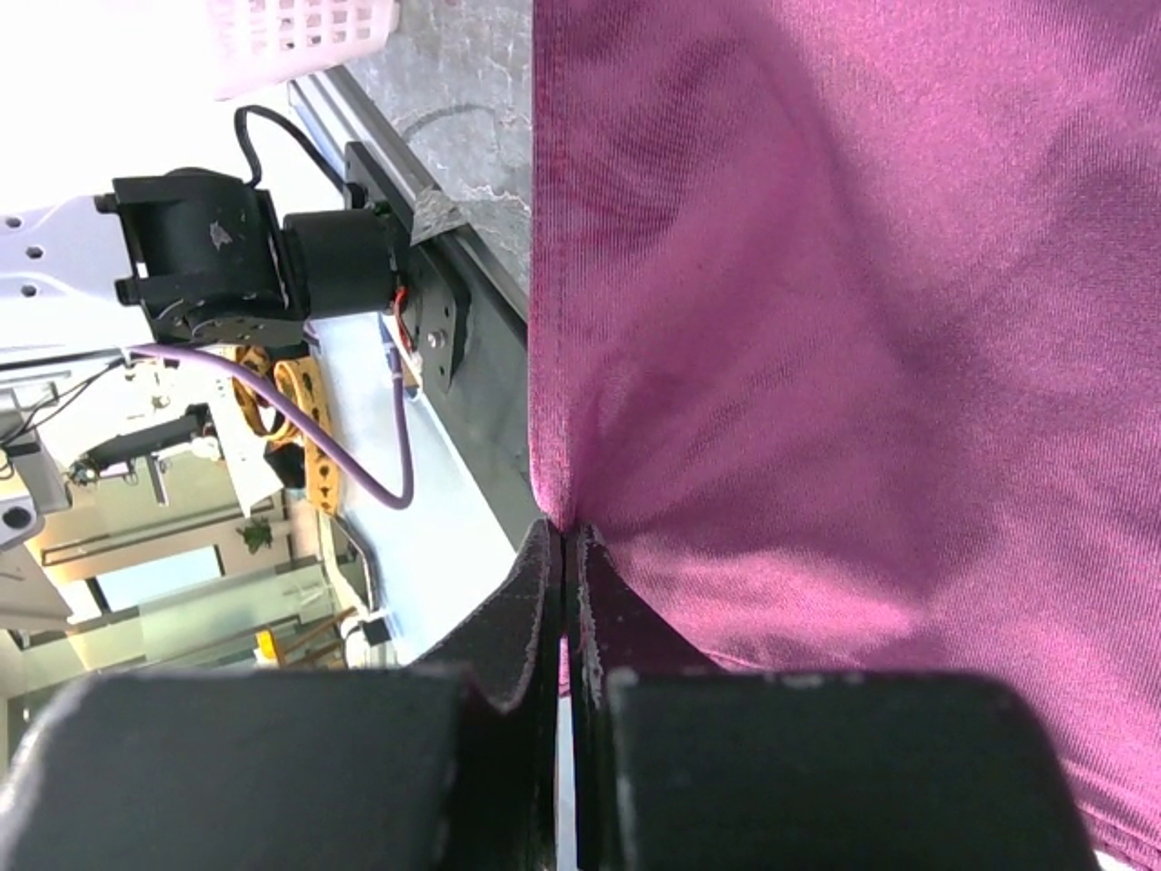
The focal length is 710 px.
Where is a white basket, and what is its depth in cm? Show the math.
Location: (267, 40)
Edges: (213, 48), (380, 48)
Apparent span = 380 − 213 = 167 px
Physical span ≈ 8.6 cm
Depth = focal length × physical span ÷ apparent span = 710 × 8.6 ÷ 167 = 36.6 cm
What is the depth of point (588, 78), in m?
0.151
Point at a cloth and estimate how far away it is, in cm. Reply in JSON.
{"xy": [844, 336], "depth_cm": 15.3}
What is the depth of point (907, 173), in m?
0.138
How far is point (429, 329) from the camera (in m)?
0.415
